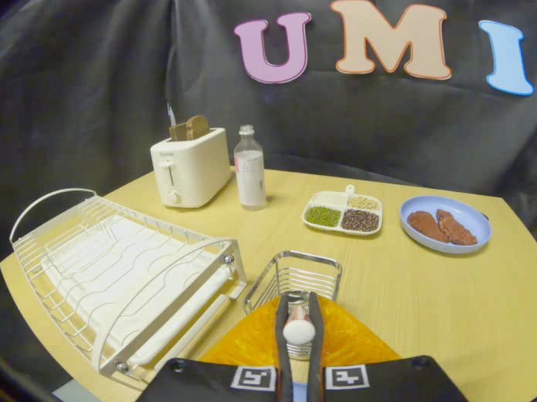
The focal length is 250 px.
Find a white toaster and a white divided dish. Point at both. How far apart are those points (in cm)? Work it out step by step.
White toaster: pixel (192, 169), depth ≈ 50.1 cm
White divided dish: pixel (332, 199), depth ≈ 53.8 cm
Gap in the image plane ≈ 30.9 cm
Depth gap = 53.8 − 50.1 = 3.7 cm
Distance = √(gap in the image plane² + depth gap²) = √(30.9² + 3.7²) = 31.1 cm
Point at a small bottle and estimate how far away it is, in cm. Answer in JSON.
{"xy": [250, 170], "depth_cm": 49.6}
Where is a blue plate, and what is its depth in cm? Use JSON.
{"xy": [428, 203], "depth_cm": 49.4}
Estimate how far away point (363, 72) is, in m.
0.638
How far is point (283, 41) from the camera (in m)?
0.665
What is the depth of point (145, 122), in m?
0.857
